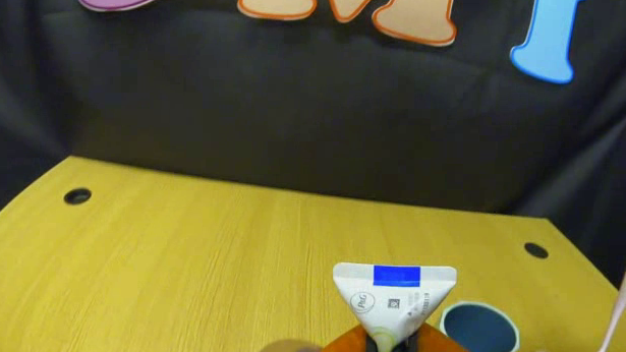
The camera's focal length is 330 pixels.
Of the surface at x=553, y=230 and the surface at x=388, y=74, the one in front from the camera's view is the surface at x=388, y=74.
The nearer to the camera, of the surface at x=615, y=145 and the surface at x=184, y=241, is the surface at x=184, y=241.
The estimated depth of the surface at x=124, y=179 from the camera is 532 mm.
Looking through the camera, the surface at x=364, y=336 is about 117 mm away.
